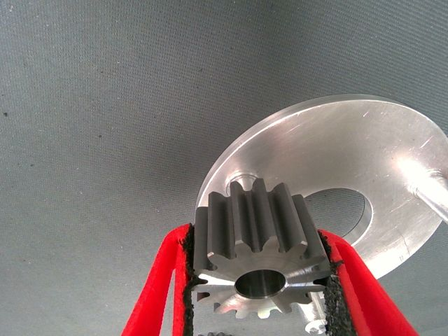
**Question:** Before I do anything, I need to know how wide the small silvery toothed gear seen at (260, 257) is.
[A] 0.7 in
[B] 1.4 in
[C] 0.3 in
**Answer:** [B] 1.4 in

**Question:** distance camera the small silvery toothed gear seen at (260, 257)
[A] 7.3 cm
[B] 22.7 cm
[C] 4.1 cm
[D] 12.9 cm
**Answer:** [A] 7.3 cm

